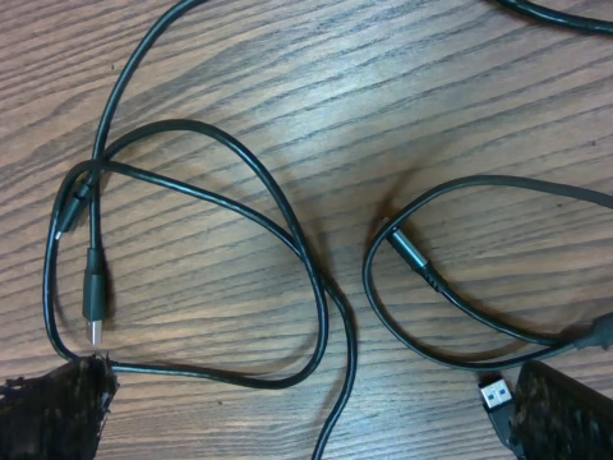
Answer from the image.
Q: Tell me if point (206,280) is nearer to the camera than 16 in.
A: Yes.
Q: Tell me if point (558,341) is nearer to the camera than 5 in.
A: No.
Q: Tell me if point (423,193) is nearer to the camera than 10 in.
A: Yes.
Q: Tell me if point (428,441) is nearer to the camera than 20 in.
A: Yes.
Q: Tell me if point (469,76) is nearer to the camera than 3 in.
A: No.
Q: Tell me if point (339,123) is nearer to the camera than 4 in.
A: No.
